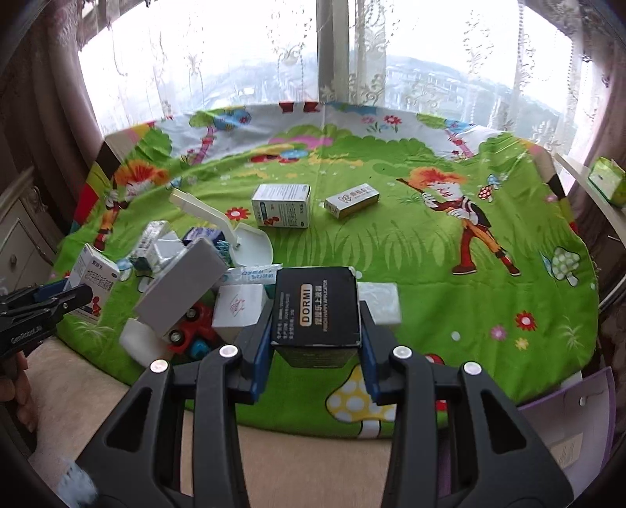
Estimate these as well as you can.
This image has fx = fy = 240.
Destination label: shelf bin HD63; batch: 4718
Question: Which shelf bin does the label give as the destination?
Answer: HD63

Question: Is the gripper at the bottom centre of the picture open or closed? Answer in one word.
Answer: Open

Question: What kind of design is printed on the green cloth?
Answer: It has a colourful cartoon scene with characters, flowers and mushrooms.

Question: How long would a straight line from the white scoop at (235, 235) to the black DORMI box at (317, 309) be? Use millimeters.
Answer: about 166 mm

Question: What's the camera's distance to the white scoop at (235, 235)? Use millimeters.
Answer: about 239 mm

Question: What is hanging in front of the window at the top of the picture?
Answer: Sheer patterned curtains

